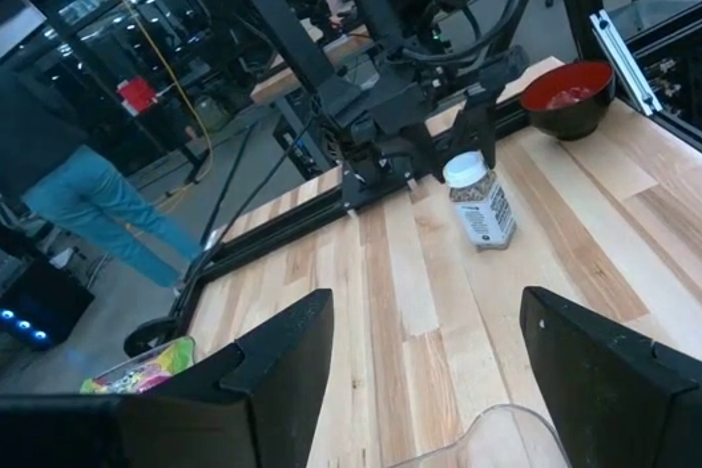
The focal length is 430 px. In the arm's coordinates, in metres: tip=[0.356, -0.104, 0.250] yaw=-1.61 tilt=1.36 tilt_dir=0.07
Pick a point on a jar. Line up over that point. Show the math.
Jar: pixel (479, 201)
Spot straight below the gripper: below the image
Offset right in the image ≈ 0.002 m
Offset up in the image ≈ 0.312 m
Image right, in the arm's axes = (cos(yaw), sin(yaw)) = (cos(-1.61), sin(-1.61)) = (-0.039, -0.999)
Image up, in the arm's axes = (-sin(yaw), cos(yaw)) = (0.999, -0.039)
Move = offset right × image right + offset up × image up = 0.002 × (-0.039, -0.999) + 0.312 × (0.999, -0.039) = (0.312, -0.014) m
Target = tip + move = (0.356, -0.104) + (0.312, -0.014) = (0.668, -0.118) m
Distance to move = √(0.312² + (-0.014)²) = 0.312 m
Already lined up (within 0.02 m)? 0.312 ≥ 0.02, so no
